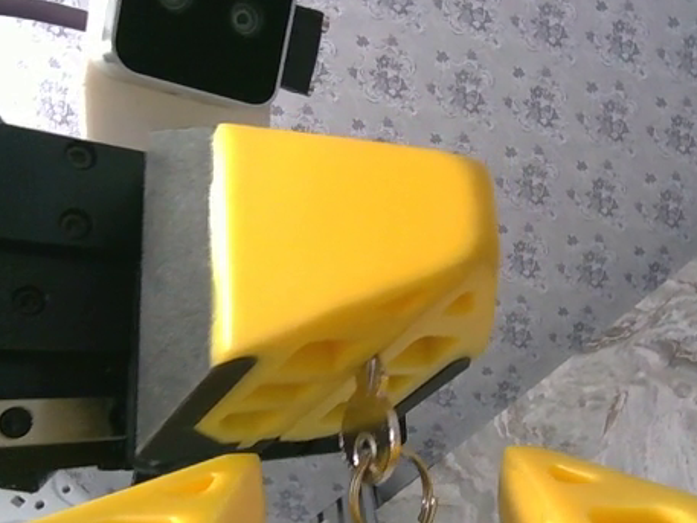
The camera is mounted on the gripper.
pixel [147, 19] compared to the small dark metal key @ [369, 412], nearer - the small dark metal key @ [369, 412]
pixel [199, 215] distance to camera - 3.5 inches
pixel [19, 122] distance from viewpoint - 24.5 inches
depth of pixel [435, 127] - 25.6 inches
camera-to-pixel [302, 354] distance - 3.5 inches
